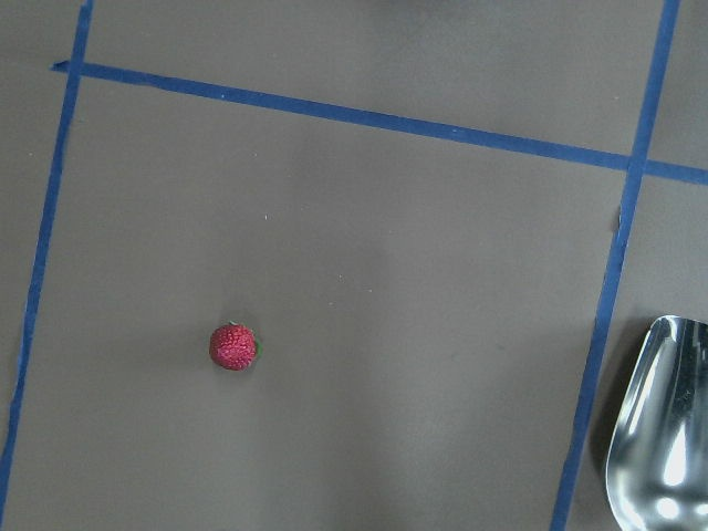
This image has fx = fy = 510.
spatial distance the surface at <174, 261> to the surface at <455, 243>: 19.9 centimeters
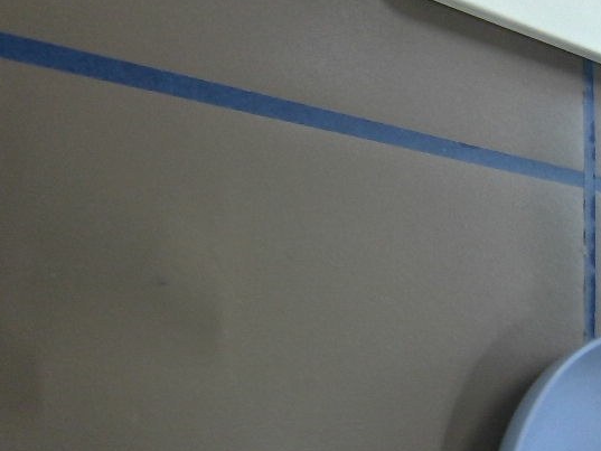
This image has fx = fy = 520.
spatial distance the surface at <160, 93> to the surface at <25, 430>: 13.7 centimeters
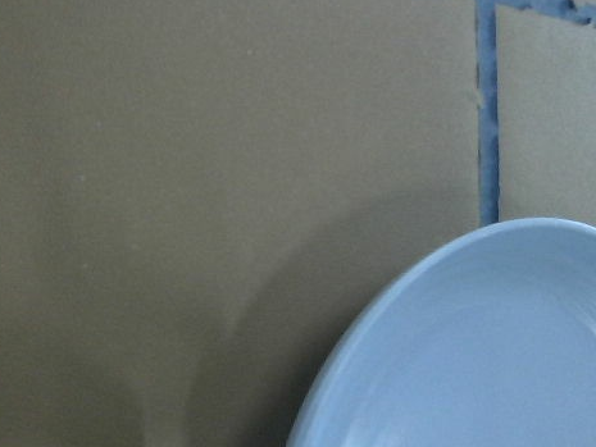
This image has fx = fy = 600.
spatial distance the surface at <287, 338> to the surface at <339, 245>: 3.4 centimeters
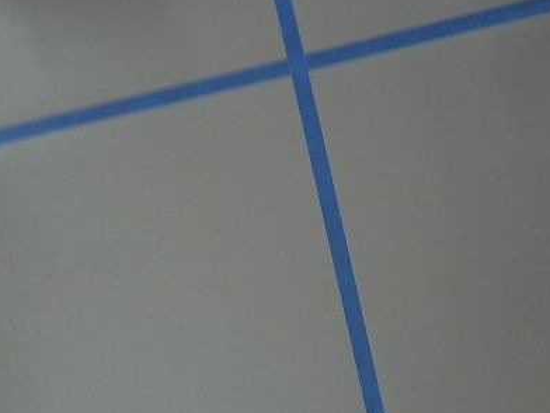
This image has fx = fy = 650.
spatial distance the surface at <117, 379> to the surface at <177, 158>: 13.2 centimeters
